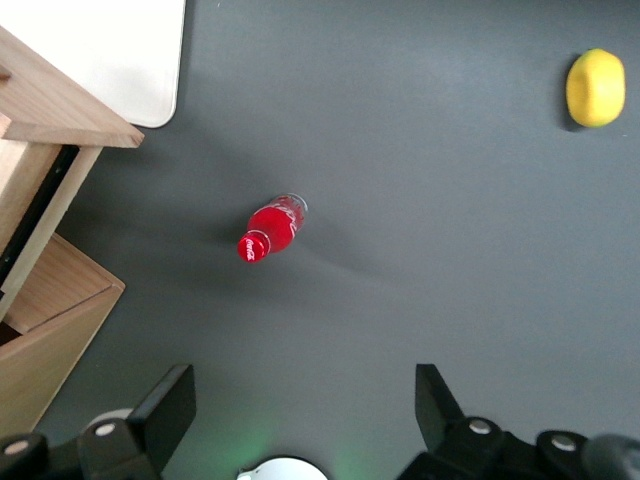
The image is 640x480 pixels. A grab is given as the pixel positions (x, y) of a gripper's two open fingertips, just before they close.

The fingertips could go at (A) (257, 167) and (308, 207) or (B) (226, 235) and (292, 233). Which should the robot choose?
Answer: B

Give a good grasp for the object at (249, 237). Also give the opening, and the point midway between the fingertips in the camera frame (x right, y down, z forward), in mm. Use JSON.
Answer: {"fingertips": [[242, 223], [277, 258]], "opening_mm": 50, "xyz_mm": [-65, 1, 390]}

